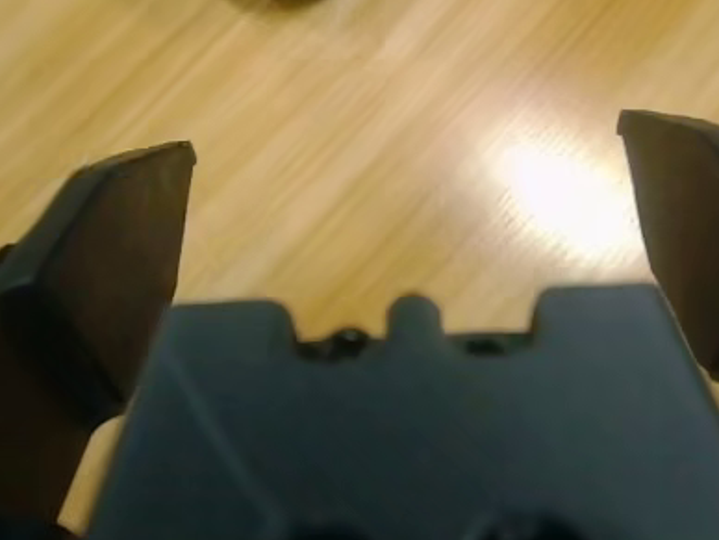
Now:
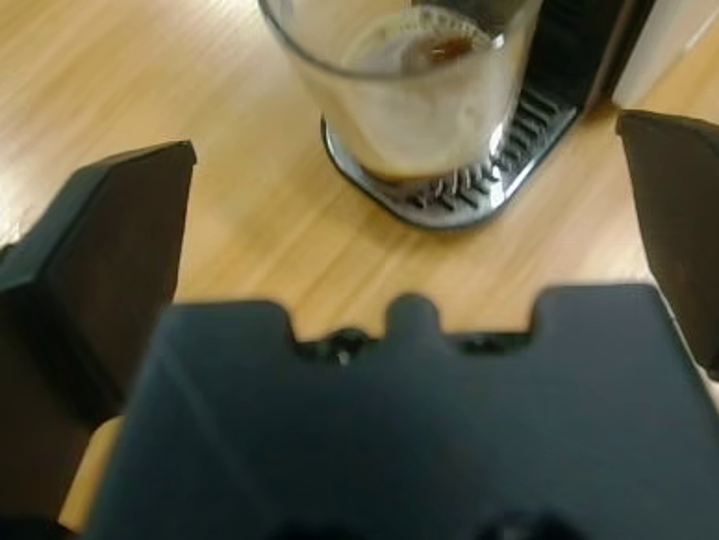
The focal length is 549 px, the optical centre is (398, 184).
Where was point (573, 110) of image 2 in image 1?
out of view
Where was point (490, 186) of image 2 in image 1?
out of view
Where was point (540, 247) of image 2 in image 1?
[360, 17]
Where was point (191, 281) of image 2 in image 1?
[64, 22]
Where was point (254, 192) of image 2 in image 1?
out of view
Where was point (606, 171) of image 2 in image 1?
out of view
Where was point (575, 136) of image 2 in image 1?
out of view
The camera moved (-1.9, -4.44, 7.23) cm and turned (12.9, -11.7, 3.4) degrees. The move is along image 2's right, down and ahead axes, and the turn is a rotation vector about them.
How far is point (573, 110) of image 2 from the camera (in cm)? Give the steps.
In image 1: out of view, so can't triangulate
Depth ~ 20.3 cm
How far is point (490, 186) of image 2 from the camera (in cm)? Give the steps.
In image 1: out of view, so can't triangulate
Depth ~ 19.7 cm
